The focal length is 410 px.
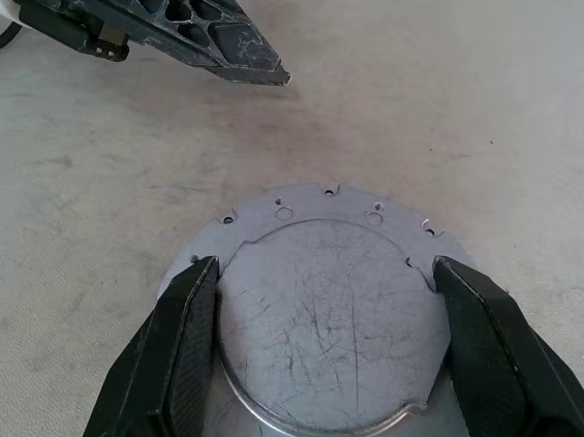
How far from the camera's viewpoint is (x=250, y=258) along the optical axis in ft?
0.351

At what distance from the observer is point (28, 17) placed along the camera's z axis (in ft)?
0.416

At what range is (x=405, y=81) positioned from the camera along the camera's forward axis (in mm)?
171

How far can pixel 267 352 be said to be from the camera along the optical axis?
0.093 meters

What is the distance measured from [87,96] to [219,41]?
72 millimetres

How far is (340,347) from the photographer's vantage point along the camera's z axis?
0.092 metres

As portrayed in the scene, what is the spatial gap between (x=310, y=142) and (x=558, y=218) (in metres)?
0.086

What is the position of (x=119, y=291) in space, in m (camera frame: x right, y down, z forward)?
(-0.049, 0.021, 0.117)

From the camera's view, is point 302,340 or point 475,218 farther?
point 475,218

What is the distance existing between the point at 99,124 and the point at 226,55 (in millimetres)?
62

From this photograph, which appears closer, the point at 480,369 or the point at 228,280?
the point at 480,369

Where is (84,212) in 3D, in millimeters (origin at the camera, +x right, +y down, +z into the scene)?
(-68, -2, 133)

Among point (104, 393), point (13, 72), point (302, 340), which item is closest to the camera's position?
point (104, 393)

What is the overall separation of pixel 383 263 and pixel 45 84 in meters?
0.158

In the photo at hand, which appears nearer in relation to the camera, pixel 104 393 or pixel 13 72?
pixel 104 393

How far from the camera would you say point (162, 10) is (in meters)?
0.118

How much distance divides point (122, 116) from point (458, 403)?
0.480ft

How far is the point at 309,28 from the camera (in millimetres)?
193

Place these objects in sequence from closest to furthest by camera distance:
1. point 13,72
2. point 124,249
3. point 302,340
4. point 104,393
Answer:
point 104,393 → point 302,340 → point 124,249 → point 13,72

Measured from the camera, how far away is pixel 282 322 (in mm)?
97

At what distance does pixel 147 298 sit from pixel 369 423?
6.8 cm

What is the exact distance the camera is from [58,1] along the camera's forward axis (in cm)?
12.0

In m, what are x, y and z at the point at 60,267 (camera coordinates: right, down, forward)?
(-0.069, 0.015, 0.121)
